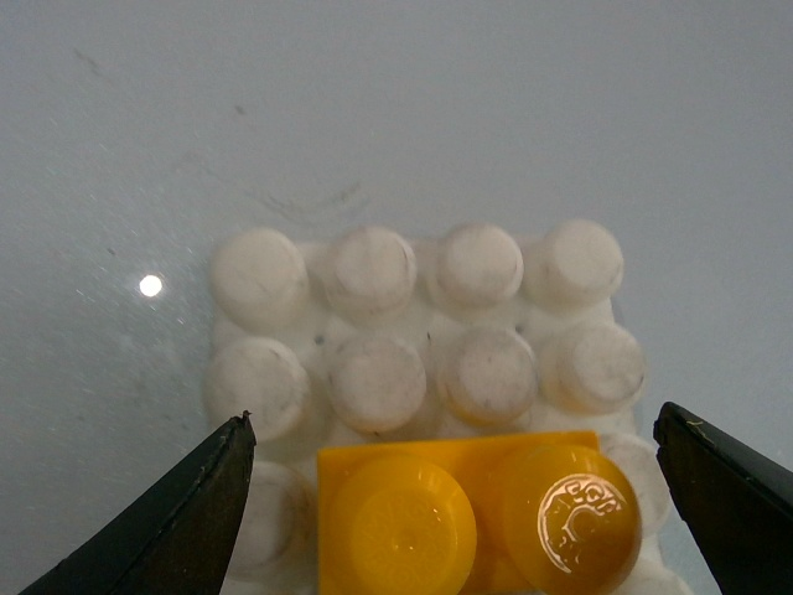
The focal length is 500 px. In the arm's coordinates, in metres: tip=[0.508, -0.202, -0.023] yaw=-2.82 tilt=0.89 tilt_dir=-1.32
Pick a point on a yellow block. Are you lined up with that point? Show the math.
Yellow block: pixel (477, 516)
Spot straight below the gripper: (413, 430)
Offset right in the image ≈ 0.008 m
Offset up in the image ≈ -0.021 m
Image right, in the arm's axes = (cos(yaw), sin(yaw)) = (cos(-2.82), sin(-2.82)) = (-0.949, -0.316)
Image up, in the arm's axes = (-sin(yaw), cos(yaw)) = (0.316, -0.949)
Move = offset right · image right + offset up · image up = 0.008 · (-0.949, -0.316) + (-0.021) · (0.316, -0.949) = (-0.014, 0.017) m
New position = tip + move = (0.508, -0.202) + (-0.014, 0.017) = (0.494, -0.185) m
Length of the move = √((-0.014)² + 0.017²) = 0.022 m
Lined up (within 0.02 m)? 0.022 ≥ 0.02, so no
